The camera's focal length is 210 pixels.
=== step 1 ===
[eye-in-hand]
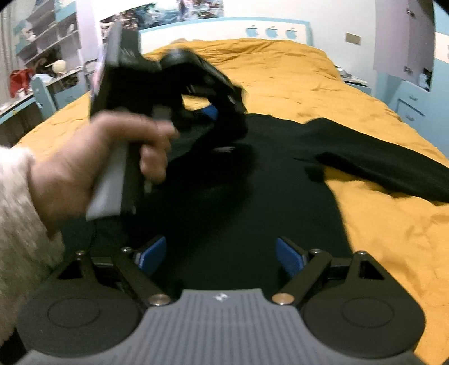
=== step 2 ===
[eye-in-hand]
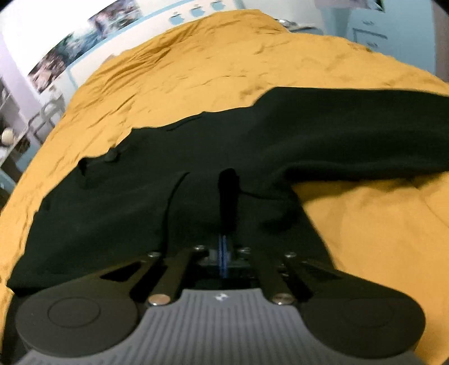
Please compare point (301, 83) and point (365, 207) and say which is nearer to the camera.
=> Point (365, 207).
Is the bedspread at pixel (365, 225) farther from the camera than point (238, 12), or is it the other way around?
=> Point (238, 12).
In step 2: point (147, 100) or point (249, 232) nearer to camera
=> Point (249, 232).
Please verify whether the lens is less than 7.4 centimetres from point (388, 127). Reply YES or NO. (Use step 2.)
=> NO.
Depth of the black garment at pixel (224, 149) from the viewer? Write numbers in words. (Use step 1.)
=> Thirty-five centimetres.
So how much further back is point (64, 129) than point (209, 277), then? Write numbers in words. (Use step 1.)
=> Forty-four centimetres.
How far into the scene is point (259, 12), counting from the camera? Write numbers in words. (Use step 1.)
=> One hundred thirty centimetres.
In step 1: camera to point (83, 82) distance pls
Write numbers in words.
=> One hundred forty-six centimetres.
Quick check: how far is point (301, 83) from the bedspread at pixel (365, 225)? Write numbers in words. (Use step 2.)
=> Twenty-nine centimetres.
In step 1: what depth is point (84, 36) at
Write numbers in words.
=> One hundred thirty-seven centimetres.
